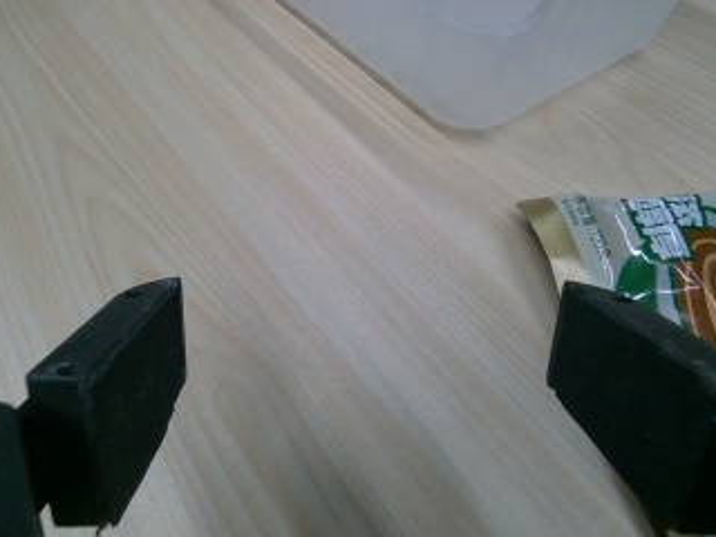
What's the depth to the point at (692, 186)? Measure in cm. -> 19.8 cm
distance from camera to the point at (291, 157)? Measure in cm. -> 19.7 cm
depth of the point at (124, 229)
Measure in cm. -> 17.3 cm
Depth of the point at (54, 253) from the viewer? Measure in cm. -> 16.5 cm
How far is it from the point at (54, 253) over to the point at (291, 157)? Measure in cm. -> 9.6 cm
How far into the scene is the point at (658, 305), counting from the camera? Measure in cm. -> 14.7 cm
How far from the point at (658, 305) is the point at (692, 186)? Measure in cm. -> 7.9 cm
